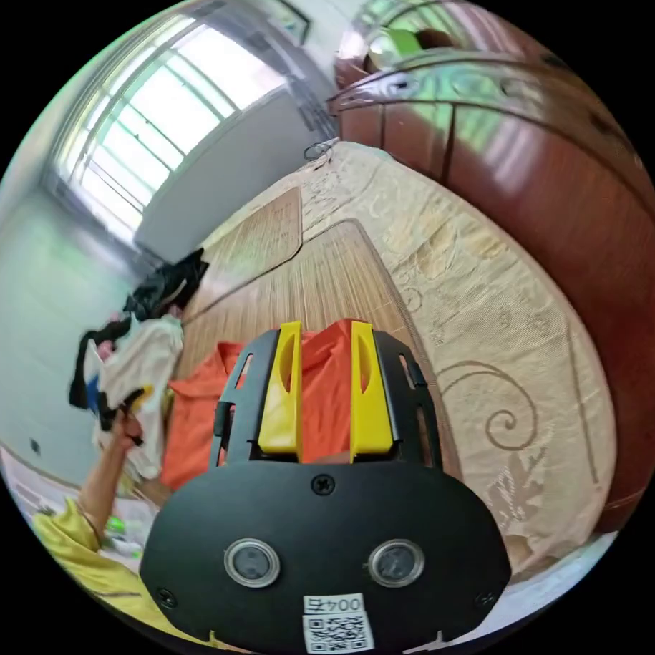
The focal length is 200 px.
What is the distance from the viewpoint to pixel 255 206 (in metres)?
1.062

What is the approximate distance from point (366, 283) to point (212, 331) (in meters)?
0.531

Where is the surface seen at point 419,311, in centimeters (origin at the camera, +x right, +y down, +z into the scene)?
(15.4, -2.8, 31.4)

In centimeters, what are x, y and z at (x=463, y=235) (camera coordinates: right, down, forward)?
(22.1, -15.2, 26.3)

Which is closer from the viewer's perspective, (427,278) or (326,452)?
(326,452)

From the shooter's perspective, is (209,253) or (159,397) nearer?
(159,397)

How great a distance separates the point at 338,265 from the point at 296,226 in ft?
1.082

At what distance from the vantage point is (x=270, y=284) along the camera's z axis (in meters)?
0.576

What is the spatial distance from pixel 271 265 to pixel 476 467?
0.699 m

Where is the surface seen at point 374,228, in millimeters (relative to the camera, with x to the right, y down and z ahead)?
(115, -246, 458)

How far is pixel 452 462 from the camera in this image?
7.56 inches

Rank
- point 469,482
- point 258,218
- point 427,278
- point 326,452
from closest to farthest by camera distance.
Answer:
point 469,482, point 326,452, point 427,278, point 258,218

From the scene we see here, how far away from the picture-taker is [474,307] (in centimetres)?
23.7

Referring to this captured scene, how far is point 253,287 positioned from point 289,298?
18.7 cm

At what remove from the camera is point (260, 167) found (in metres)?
1.371

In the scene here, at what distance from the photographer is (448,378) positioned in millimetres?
246

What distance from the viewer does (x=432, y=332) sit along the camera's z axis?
287 millimetres

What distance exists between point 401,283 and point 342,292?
0.129 metres

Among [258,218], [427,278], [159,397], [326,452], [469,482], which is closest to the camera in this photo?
[469,482]

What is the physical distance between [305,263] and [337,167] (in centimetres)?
61.2

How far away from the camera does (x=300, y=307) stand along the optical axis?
0.470 meters

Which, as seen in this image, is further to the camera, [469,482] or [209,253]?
[209,253]

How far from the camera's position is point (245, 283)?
65.1 cm
